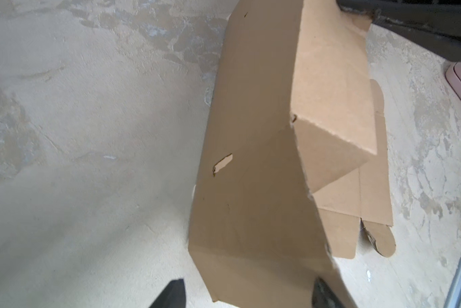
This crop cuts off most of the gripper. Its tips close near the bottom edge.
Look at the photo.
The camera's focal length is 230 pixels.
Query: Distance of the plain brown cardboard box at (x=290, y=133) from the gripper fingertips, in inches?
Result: 2.6 in
